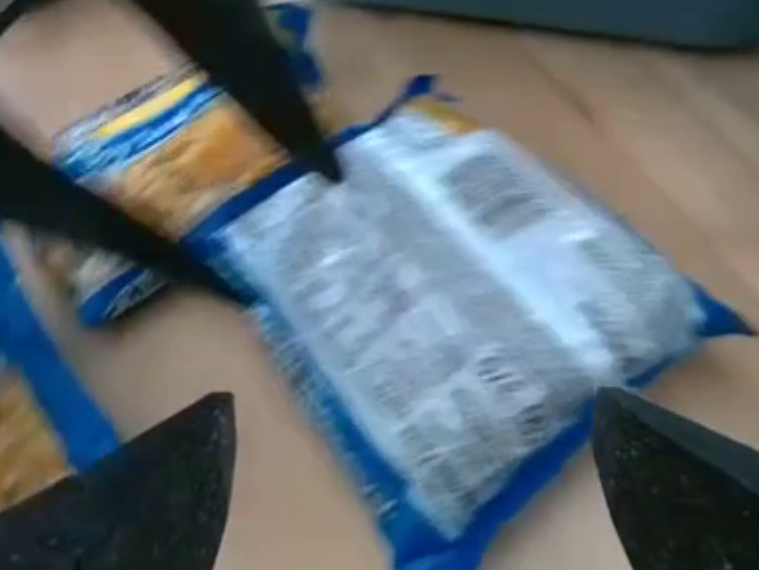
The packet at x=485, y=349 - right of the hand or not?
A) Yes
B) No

A) Yes

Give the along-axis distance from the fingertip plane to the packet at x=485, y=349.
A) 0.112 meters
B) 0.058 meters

B) 0.058 meters

